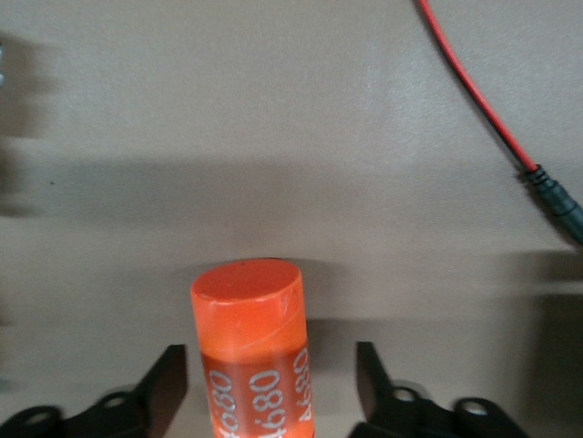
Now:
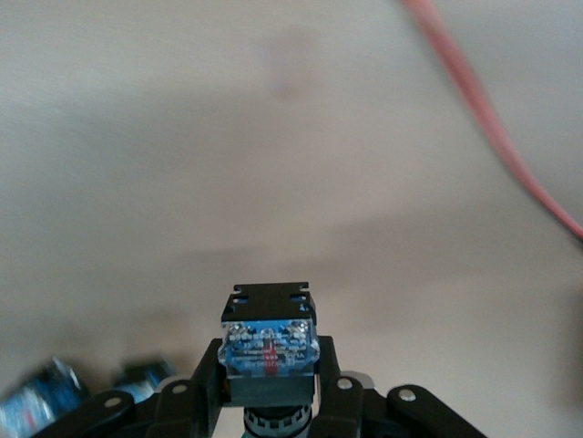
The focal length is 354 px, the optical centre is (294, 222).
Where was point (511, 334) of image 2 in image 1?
[420, 300]
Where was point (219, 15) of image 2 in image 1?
out of view
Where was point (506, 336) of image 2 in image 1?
[414, 301]
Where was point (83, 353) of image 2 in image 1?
out of view
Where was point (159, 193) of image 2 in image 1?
out of view
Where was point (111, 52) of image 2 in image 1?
out of view
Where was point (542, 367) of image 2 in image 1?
[460, 361]
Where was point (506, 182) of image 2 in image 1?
[421, 59]
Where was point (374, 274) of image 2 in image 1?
[238, 164]
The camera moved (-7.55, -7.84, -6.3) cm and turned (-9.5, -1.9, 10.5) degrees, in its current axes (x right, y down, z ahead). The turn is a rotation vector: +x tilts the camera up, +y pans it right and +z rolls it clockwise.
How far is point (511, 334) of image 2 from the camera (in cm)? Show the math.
Match in image 1: (420, 300)
Lens distortion: small
Without the rotation = (420, 300) rotated by (9.5, 1.9, -10.5) degrees = (438, 216)
Shift in y = 216 - 334 = -118 px
Pixels from centre = 216 - 222 = -6 px
Depth = (focal length * move down - pixels from centre * move ahead) / shift = (354 * (-7.84) - (-6) * (-6.3)) / (-118) = (-2775.36 - 37.8) / (-118) = -2813.16 / (-118) = 23.8 cm
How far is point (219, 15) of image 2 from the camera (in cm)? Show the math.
Match in image 1: out of view, so can't triangulate
Depth ~ 16.0 cm
